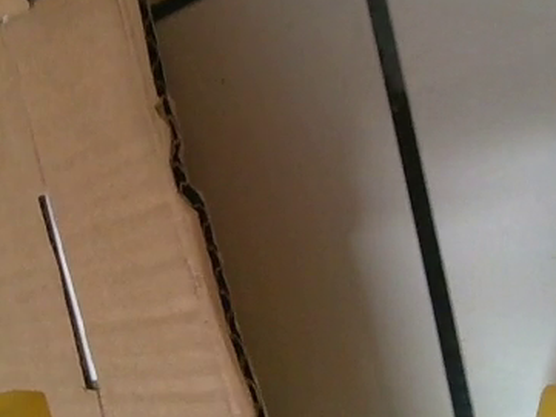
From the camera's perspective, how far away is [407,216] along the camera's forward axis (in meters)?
0.107

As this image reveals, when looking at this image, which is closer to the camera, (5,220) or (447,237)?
(447,237)

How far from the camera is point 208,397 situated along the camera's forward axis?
0.481 feet

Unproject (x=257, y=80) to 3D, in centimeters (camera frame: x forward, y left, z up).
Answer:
(12.2, 0.4, 2.6)

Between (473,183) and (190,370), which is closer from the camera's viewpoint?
(473,183)

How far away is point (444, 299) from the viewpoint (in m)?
0.106

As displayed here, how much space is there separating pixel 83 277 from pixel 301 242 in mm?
77

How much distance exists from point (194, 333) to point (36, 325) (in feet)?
0.240

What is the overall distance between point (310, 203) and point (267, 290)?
2.3 centimetres

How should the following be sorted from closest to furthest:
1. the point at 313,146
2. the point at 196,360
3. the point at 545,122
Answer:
the point at 545,122, the point at 313,146, the point at 196,360

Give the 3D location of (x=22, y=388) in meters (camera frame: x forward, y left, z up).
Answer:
(0.204, 0.085, -0.060)

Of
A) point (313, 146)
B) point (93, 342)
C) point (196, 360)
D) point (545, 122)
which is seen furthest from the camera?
point (93, 342)

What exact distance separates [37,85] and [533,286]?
13.8cm

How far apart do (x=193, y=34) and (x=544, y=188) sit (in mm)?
79

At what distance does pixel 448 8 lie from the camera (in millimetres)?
96

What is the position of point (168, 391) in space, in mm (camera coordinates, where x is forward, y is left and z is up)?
(155, 28, -47)

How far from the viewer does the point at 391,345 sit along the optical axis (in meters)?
0.113

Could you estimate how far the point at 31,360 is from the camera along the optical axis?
0.647 ft

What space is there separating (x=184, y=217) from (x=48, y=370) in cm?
8.7

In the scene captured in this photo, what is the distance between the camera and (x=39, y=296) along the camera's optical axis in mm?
187

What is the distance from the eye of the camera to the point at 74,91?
159 millimetres

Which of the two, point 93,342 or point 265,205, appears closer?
point 265,205

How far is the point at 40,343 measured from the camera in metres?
0.191
